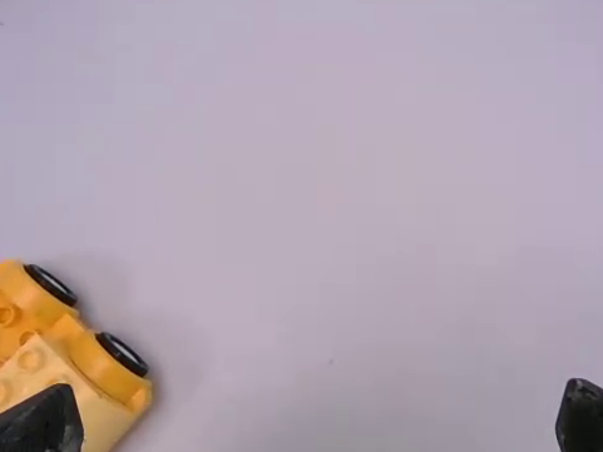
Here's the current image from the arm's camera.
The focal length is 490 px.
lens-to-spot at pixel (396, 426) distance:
21.5 centimeters
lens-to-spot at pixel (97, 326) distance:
23.4 centimeters
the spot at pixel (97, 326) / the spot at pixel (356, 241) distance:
13.1 centimeters
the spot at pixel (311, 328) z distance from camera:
23.1 centimeters
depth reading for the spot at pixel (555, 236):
24.4 centimeters
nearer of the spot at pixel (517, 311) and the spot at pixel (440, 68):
the spot at pixel (517, 311)
